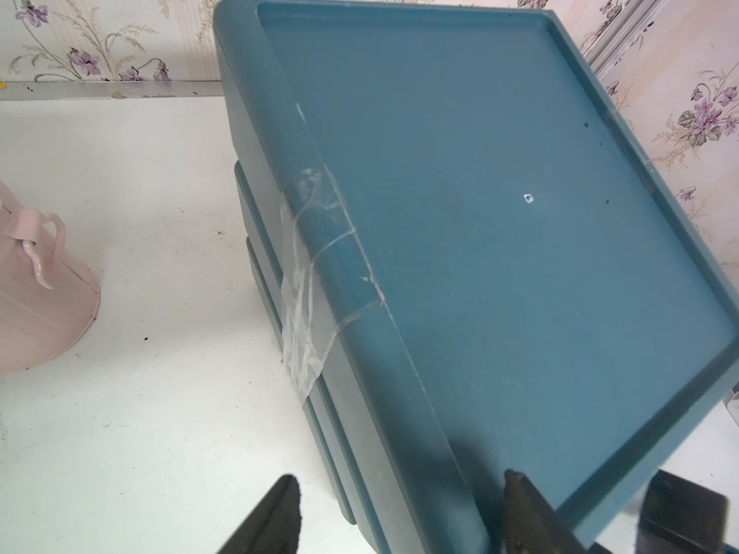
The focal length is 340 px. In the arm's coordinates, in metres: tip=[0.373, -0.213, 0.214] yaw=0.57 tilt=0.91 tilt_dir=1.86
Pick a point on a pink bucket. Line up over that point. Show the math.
Pink bucket: at (7, 293)
Where the gripper would land: (407, 491)
Offset right in the picture ≈ -0.188 m
Offset up in the picture ≈ 0.087 m
Picture right, in the arm's axes = (cos(yaw), sin(yaw)) = (cos(0.57), sin(0.57)) = (0.842, 0.540)
Picture up, in the arm's axes = (-sin(yaw), cos(yaw)) = (-0.540, 0.842)
Move = offset right × picture right + offset up × picture up = -0.188 × (0.842, 0.540) + 0.087 × (-0.540, 0.842) = (-0.205, -0.028) m
New position = tip + move = (0.373, -0.213) + (-0.205, -0.028) = (0.168, -0.241) m
Length of the move = √((-0.205)² + (-0.028)²) = 0.207 m
Lined up before the move (within 0.02 m)? 0.207 ≥ 0.02, so no
